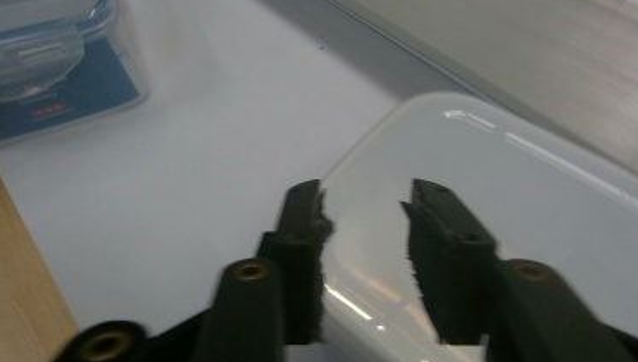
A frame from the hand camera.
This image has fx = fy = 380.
In this image, the depth of the wooden strip at (12, 274) is roughly 19.5 cm.
From the lens, the white lid at (521, 207) is about 20.5 cm away.
In camera coordinates, the spot at (526, 137) has a depth of 22.8 cm.
